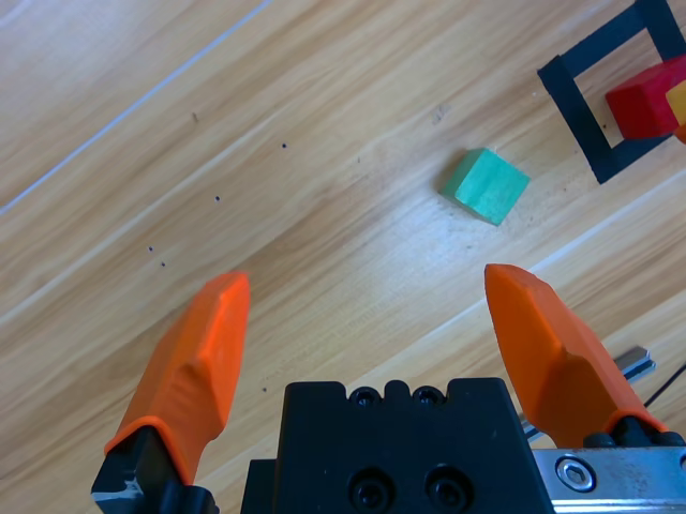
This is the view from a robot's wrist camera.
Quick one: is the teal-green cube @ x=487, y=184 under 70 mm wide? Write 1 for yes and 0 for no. 1
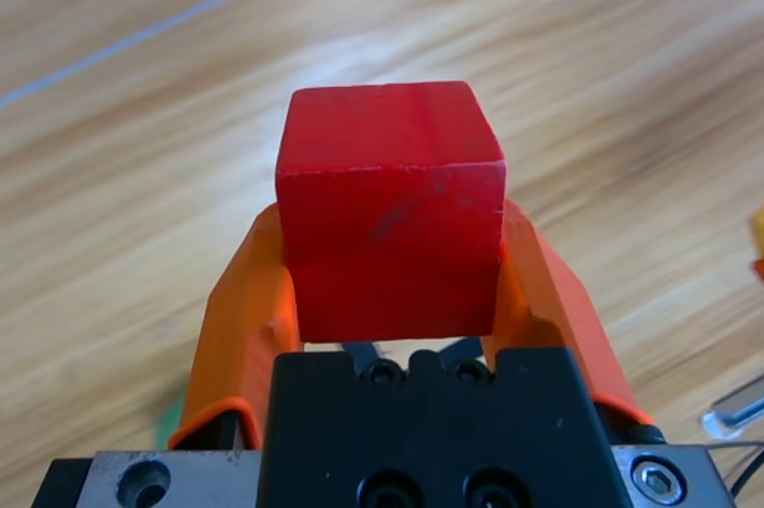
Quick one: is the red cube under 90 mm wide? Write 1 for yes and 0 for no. 1
